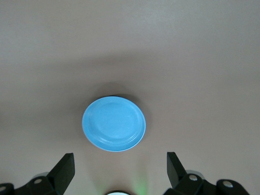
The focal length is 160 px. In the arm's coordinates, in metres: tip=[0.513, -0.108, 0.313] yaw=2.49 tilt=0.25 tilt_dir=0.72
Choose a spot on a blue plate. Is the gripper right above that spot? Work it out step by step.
Blue plate: pixel (114, 123)
Going straight down, the gripper lands at: (131, 80)
Gap right in the image ≈ -0.056 m
Gap up in the image ≈ -0.144 m
Image right, in the arm's axes = (cos(yaw), sin(yaw)) = (cos(2.49), sin(2.49)) = (-0.795, 0.606)
Image up, in the arm's axes = (-sin(yaw), cos(yaw)) = (-0.606, -0.795)
Move = gap right × image right + gap up × image up = -0.056 × (-0.795, 0.606) + (-0.144) × (-0.606, -0.795) = (0.132, 0.081) m
New position = tip + move = (0.513, -0.108) + (0.132, 0.081) = (0.645, -0.027) m
Distance to move = √(0.132² + 0.081²) = 0.155 m
Lined up (within 0.02 m)? 0.155 ≥ 0.02, so no
